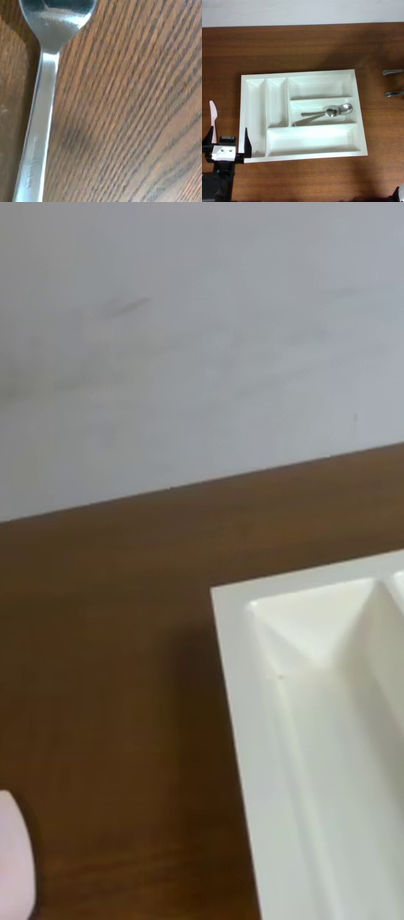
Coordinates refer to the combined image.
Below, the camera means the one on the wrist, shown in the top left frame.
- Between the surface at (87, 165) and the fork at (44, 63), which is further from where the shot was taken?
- the surface at (87, 165)
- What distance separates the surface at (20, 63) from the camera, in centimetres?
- 12.3 cm
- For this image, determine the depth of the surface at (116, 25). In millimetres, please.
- 119 mm
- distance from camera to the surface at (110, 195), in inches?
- 6.3 in
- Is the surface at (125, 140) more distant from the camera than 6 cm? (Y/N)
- Y
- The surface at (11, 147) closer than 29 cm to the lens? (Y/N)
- Y
